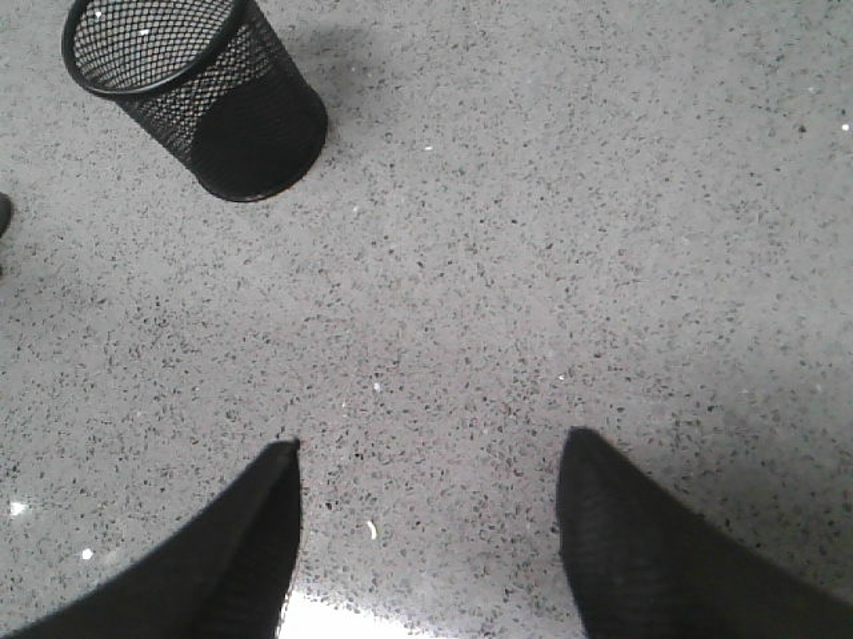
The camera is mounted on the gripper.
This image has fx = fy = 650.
For the fingertips to be even with the bucket seen at (201, 93), the arm must advance 20 centimetres.
To aim directly at the bucket seen at (201, 93), the end effector must shift, in its own camera frame, up.
The off-center distance of the bucket seen at (201, 93) from the gripper centerline is 10 centimetres to the left.
